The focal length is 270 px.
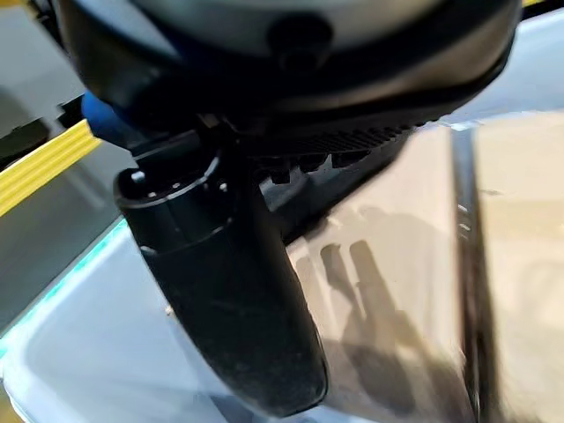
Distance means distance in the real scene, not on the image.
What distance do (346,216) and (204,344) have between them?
0.743ft

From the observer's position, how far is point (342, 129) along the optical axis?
6.3 centimetres

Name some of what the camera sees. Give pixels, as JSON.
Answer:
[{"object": "brown cardboard", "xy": [414, 265]}]

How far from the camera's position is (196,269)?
6.1 cm

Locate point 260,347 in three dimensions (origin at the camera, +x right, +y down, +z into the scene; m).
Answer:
(-0.006, 0.036, 0.074)

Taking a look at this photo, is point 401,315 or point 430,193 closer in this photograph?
point 401,315

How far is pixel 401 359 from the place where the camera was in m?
0.16

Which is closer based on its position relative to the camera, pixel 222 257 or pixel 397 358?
pixel 222 257

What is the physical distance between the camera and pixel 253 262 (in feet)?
0.21

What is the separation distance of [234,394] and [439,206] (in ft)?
0.73

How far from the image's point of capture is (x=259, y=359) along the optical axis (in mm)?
76

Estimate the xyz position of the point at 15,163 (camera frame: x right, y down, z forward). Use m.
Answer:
(-0.438, -0.089, 0.437)

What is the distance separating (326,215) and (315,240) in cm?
3.6

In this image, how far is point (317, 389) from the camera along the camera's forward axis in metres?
0.09

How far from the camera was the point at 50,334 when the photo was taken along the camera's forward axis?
23.4 centimetres

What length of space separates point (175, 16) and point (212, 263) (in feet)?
0.15

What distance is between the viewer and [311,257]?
257 millimetres

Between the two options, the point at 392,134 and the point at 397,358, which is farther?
the point at 397,358
